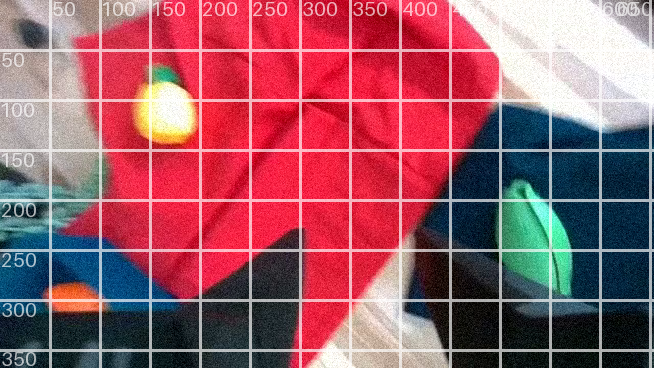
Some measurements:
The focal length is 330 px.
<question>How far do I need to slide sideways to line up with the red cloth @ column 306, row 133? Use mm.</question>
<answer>Left: 35mm.</answer>
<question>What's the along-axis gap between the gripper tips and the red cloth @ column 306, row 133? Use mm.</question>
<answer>Around 207mm.</answer>
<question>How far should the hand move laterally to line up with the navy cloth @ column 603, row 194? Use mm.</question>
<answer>Right: 207mm.</answer>
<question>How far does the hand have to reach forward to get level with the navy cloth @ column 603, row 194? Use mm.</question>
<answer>Around 149mm.</answer>
